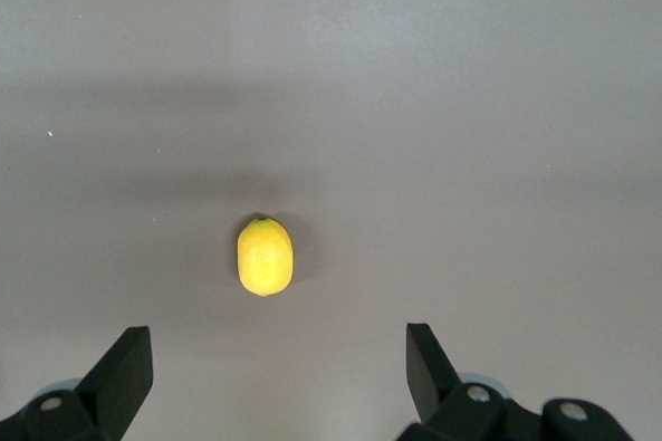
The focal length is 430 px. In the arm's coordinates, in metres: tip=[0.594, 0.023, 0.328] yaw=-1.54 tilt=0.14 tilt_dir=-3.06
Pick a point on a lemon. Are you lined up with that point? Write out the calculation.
Lemon: pixel (266, 257)
Spot straight below the gripper: (292, 154)
Offset right in the image ≈ -0.029 m
Offset up in the image ≈ -0.098 m
Image right, in the arm's axes = (cos(yaw), sin(yaw)) = (cos(-1.54), sin(-1.54)) = (0.031, -1.000)
Image up, in the arm's axes = (-sin(yaw), cos(yaw)) = (1.000, 0.031)
Move = offset right × image right + offset up × image up = -0.029 × (0.031, -1.000) + (-0.098) × (1.000, 0.031) = (-0.099, 0.026) m
Target = tip + move = (0.594, 0.023) + (-0.099, 0.026) = (0.495, 0.049) m
Length of the move = √((-0.099)² + 0.026²) = 0.102 m
Lined up (within 0.02 m)? 0.102 ≥ 0.02, so no
